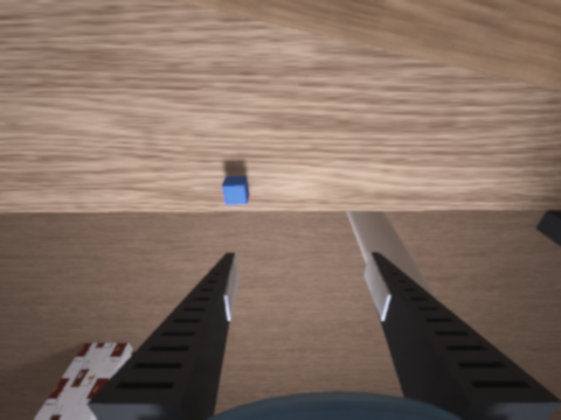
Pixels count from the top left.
**Depth reading at the cube seen at (x=235, y=190)?**
23.5 cm.

**Tell me how far into the scene the point at (x=289, y=246) sits, measured from the camera.**
107.7 cm.

**What's the camera's distance to the point at (x=109, y=117)?**
22.2 cm.

**From where this photo was taken, how far away is the point at (x=499, y=82)?**
20.5 cm.

**How do the point at (x=151, y=254) and the point at (x=380, y=47) compare, which is closer to the camera?**
The point at (x=380, y=47).

**From where this photo was taken, how far away is the point at (x=393, y=121)?**
22.2 cm.

**does the camera sit more than 10 cm from the point at (x=327, y=112)**
Yes.

